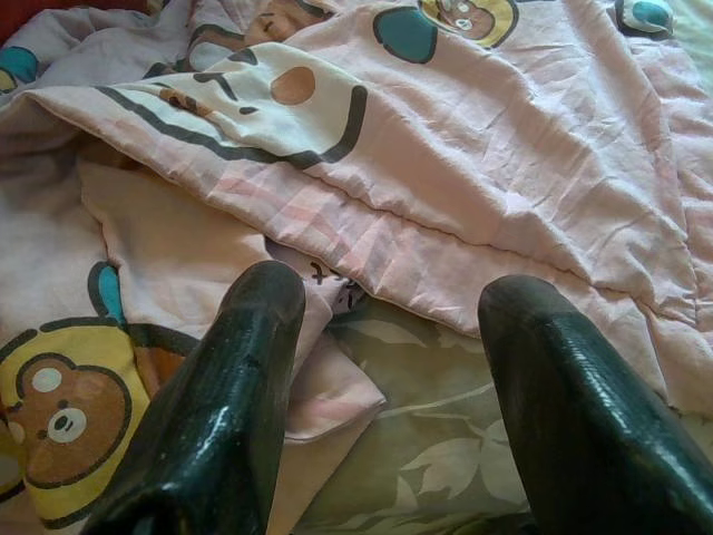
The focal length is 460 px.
### Compare the depth of pixel (621, 339) and pixel (262, 373); which is closer to the camera?
pixel (262, 373)

### Compare the depth of pixel (381, 351) and pixel (182, 232); which is closer to the camera?
pixel (182, 232)

### Compare the depth of pixel (536, 118) and pixel (52, 153); which is closer to the camera?
pixel (52, 153)

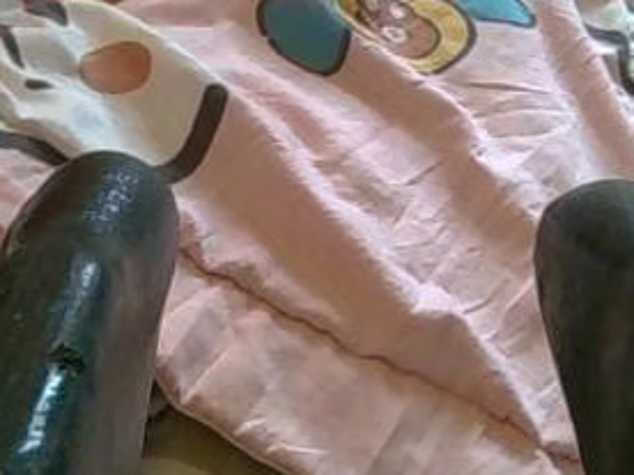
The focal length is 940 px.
### Compare the depth of pixel (189, 306) and pixel (58, 281); which is closer to the camera?
pixel (58, 281)

### Compare the depth of pixel (573, 35) and pixel (74, 372); which is closer to the camera?
pixel (74, 372)

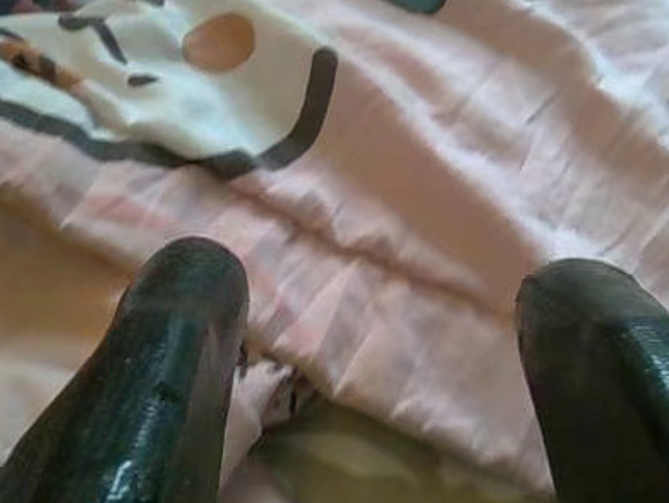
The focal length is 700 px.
### Compare the depth of pixel (100, 258) and pixel (417, 145); which is closer to the camera?
pixel (100, 258)

### Compare the depth of pixel (558, 303) and pixel (33, 364); which is closer to the camera?
pixel (558, 303)

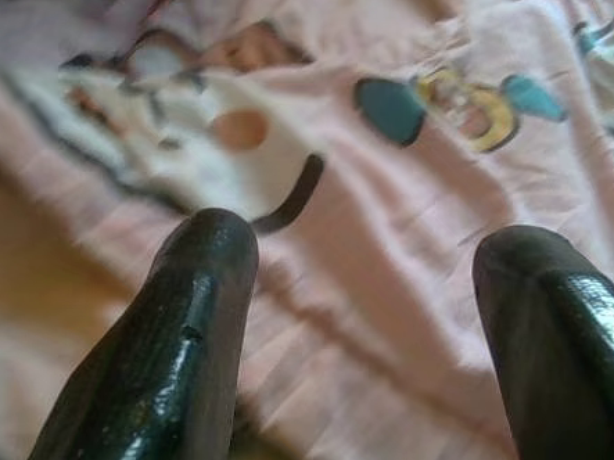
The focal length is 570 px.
### Compare the depth of pixel (258, 58) and pixel (494, 277); which is closer to the camera?
pixel (494, 277)

### Compare the depth of pixel (351, 392) and pixel (286, 162); which is closer to the camera?
pixel (351, 392)

